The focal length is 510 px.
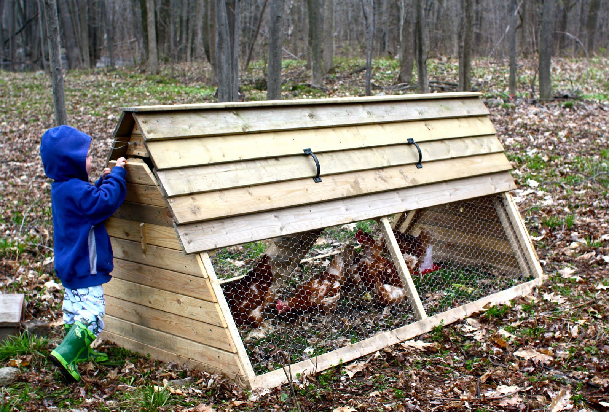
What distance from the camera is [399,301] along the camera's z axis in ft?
12.7

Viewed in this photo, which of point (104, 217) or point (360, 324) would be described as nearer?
point (104, 217)

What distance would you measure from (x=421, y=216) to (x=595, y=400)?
2.25m

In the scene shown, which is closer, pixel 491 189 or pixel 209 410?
pixel 209 410

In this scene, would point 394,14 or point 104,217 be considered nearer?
point 104,217

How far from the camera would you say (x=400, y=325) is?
364 cm

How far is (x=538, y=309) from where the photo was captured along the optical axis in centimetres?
394

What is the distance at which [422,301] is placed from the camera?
13.5 feet

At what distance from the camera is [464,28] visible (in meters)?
10.2

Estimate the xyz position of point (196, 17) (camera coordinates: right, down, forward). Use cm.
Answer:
(-451, -791, 2133)

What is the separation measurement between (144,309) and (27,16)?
3018 centimetres

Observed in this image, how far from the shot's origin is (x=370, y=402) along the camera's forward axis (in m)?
2.81

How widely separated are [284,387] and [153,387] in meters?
0.73

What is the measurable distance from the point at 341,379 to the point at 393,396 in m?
0.32

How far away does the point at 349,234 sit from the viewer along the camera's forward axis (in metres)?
4.59

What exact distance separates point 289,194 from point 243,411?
1.29 meters

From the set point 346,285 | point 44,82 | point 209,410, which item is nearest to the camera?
point 209,410

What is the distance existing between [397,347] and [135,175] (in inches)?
79.6

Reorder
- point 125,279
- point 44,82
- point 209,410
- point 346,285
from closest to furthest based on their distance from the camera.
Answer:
1. point 209,410
2. point 125,279
3. point 346,285
4. point 44,82

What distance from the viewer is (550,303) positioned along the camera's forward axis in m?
4.01

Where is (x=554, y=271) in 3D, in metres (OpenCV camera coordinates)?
(2.25, 0.59, 4.58)

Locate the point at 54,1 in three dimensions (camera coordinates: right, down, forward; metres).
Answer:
(-2.32, -1.90, 4.72)

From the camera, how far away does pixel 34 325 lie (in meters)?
3.68
